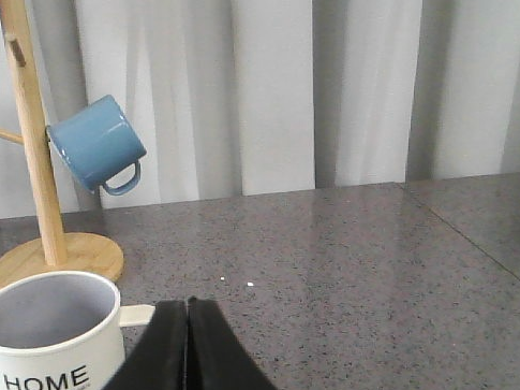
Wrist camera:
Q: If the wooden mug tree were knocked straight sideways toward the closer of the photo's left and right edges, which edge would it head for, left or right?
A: Left.
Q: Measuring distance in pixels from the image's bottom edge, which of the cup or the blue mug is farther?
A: The blue mug.
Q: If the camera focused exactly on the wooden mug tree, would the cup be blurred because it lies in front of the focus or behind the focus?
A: In front of the focus.
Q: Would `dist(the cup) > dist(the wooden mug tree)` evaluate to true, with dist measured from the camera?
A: No.
